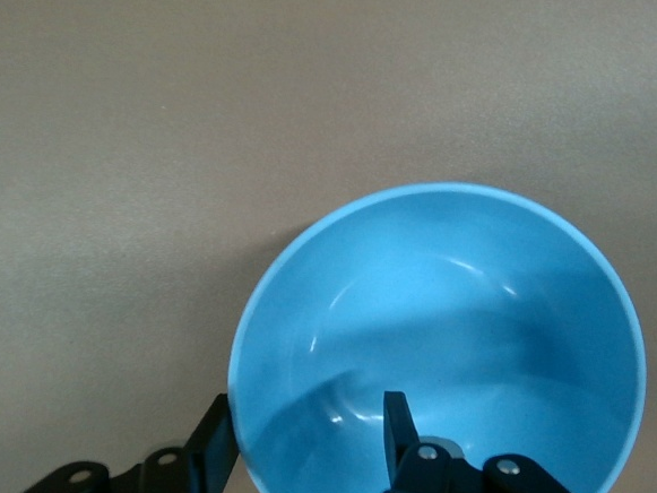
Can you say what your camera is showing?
A shiny blue bowl sits on a plain greyish-beige surface, with black gripper fingers reaching in from the bottom of the view.
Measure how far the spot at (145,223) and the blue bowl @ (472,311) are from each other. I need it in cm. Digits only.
14.0
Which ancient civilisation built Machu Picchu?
The Inca
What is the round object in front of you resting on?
A plain greyish-beige surface
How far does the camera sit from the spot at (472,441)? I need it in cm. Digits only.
17.1
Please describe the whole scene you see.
A glossy, round blue bowl, seen from above, sits on a plain greyish-beige surface, and its lower edge is cut off by the frame. Two black gripper fingers come in from the bottom, one over the inside of the bowl and the other by its left outer edge. The bowl looks empty, with bright reflections and soft shadows inside it.
